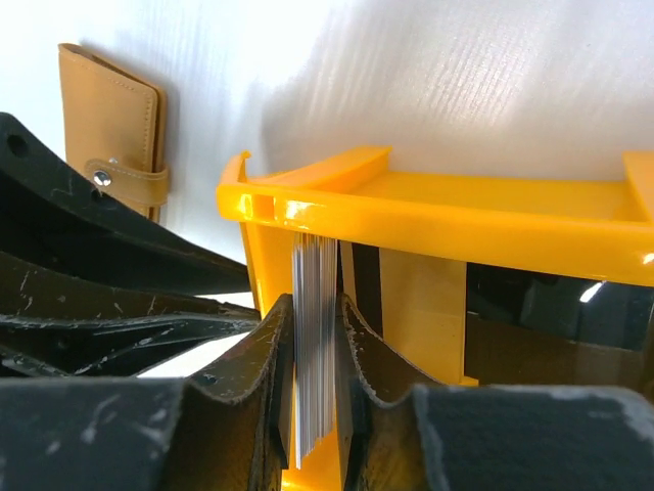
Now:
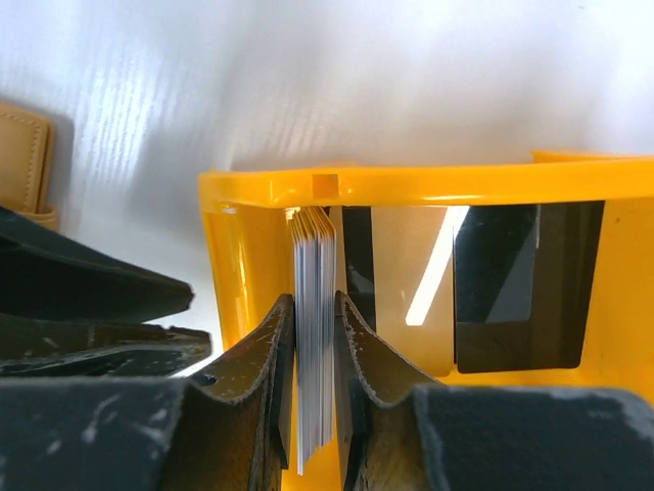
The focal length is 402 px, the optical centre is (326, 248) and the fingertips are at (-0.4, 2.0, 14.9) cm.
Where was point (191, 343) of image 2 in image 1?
[241, 318]
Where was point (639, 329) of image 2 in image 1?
out of view
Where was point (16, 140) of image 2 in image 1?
[135, 109]
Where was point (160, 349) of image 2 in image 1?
[213, 320]
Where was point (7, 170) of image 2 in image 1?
[130, 133]
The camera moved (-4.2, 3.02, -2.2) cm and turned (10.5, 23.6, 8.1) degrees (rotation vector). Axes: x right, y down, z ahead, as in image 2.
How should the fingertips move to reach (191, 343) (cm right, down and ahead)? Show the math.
Match in image 1: (241, 318)
Lens distortion: small
With the camera's turn undone = (241, 318) rotated by (-10.5, -23.6, -8.1) degrees = (48, 450)
Disparity in x = 48 - 191 = -143 px
Pixels from centre = 48 - 326 = -278 px
Depth = (focal length * move right - pixels from centre * move ahead) / disparity = (402 * (-4.2) - (-278) * (-2.2)) / (-143) = (-1688.4 - 611.6) / (-143) = -2300 / (-143) = 16.1 cm
Right of the camera = (x - centre x) * depth / focal length = (191 - 326) * 16.1 / 402 = -5.4 cm
Down from the camera = (y - centre y) * depth / focal length = (343 - 248) * 16.1 / 402 = 3.8 cm
From the fingertips = (right, down, depth) - fingertips = (-5.4, 3.8, 16.1) - (-0.4, 2.0, 14.9) = (-5.0, 1.8, 1.2) cm
If I closed now, would that point be between the fingertips? no
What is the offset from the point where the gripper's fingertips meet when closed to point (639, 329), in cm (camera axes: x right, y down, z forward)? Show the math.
Match in image 1: out of view, so can't triangulate
Estimated depth: about 15.7 cm
Right of the camera: about 12.4 cm
Down from the camera: about 3.2 cm
From the fingertips = (right, down, depth) - fingertips = (12.4, 3.2, 15.7) - (-0.4, 2.0, 14.9) = (12.8, 1.2, 0.8) cm
If I closed now, would that point be between the fingertips? no
